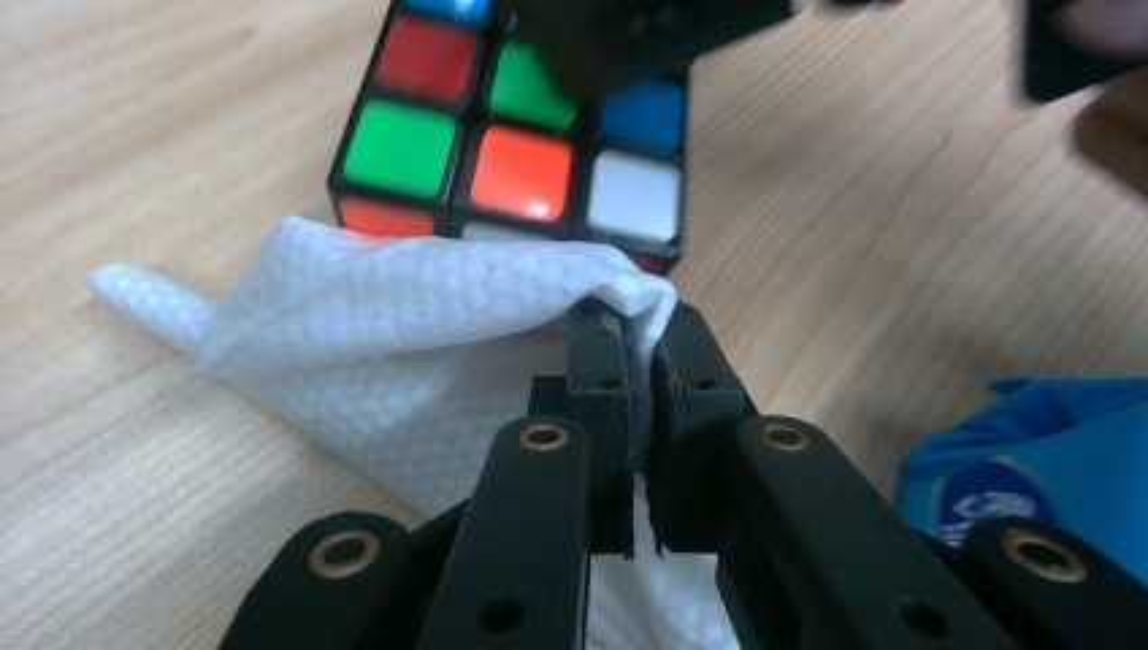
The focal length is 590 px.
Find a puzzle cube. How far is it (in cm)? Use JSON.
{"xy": [523, 150], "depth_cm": 9.9}
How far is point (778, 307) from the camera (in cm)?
16.0
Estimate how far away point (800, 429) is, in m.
0.07
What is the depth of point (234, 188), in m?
0.14
